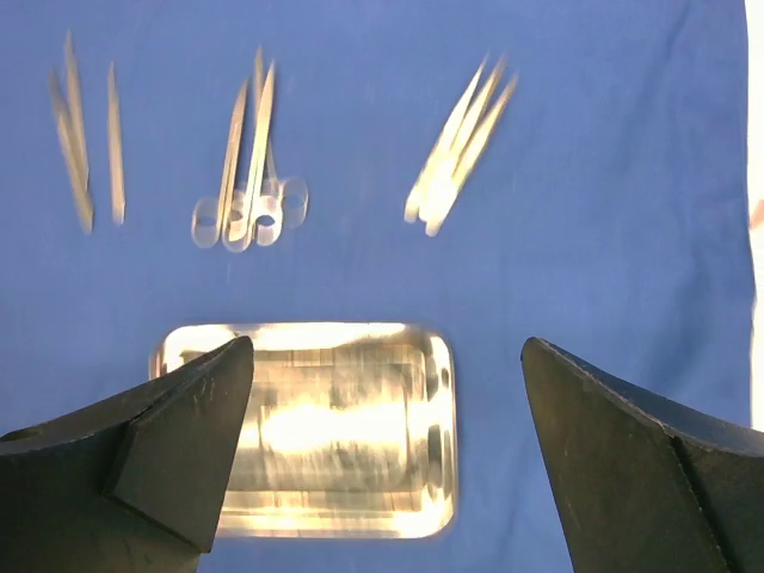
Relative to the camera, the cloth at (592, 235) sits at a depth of 0.356 meters.
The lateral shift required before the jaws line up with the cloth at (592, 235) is 0.154 meters to the right.
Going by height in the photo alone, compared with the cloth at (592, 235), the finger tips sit lower.
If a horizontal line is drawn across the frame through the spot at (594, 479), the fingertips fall above it.
